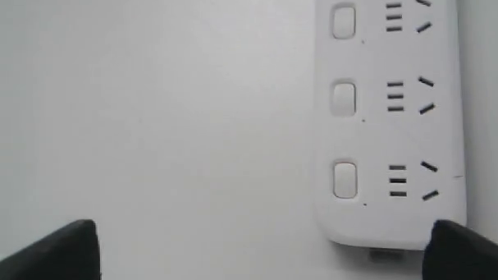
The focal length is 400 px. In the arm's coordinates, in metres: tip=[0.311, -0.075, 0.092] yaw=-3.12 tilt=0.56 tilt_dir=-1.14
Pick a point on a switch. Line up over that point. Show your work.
Switch: at (345, 172)
Where the gripper would land: (313, 242)
Offset right in the picture ~ 0.021 m
Offset up in the picture ~ 0.038 m
Picture right, in the arm's axes = (cos(yaw), sin(yaw)) = (cos(-3.12), sin(-3.12)) = (-1.000, -0.022)
Picture up, in the arm's axes = (-sin(yaw), cos(yaw)) = (0.022, -1.000)
Move = offset right * picture right + offset up * picture up = 0.021 * (-1.000, -0.022) + 0.038 * (0.022, -1.000) = (-0.020, -0.038) m
New position = tip + move = (0.311, -0.075) + (-0.020, -0.038) = (0.291, -0.113) m
Distance to move = sqrt((-0.020)**2 + (-0.038)**2) = 0.043 m
Lined up to begin with (within 0.02 m)? 0.043 >= 0.02, so no
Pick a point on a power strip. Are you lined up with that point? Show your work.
Power strip: at (390, 153)
Where the gripper would land: (313, 242)
Offset right in the picture ~ 0.042 m
Offset up in the picture ~ 0.046 m
Picture right, in the arm's axes = (cos(yaw), sin(yaw)) = (cos(-3.12), sin(-3.12)) = (-1.000, -0.022)
Picture up, in the arm's axes = (-sin(yaw), cos(yaw)) = (0.022, -1.000)
Move = offset right * picture right + offset up * picture up = 0.042 * (-1.000, -0.022) + 0.046 * (0.022, -1.000) = (-0.041, -0.047) m
New position = tip + move = (0.311, -0.075) + (-0.041, -0.047) = (0.270, -0.122) m
Distance to move = sqrt((-0.041)**2 + (-0.047)**2) = 0.062 m
Lined up (within 0.02 m)? 0.062 >= 0.02, so no
